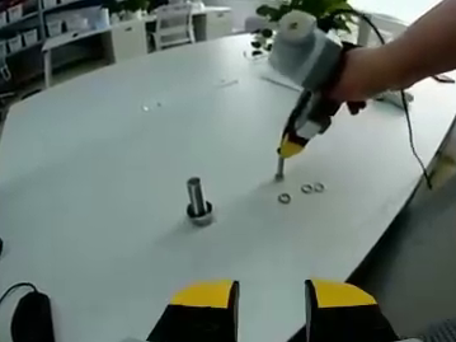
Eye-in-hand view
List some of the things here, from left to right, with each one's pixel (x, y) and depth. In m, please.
white storage bin: [55, 27]; 3.506 m
white office chair: [174, 27]; 2.960 m

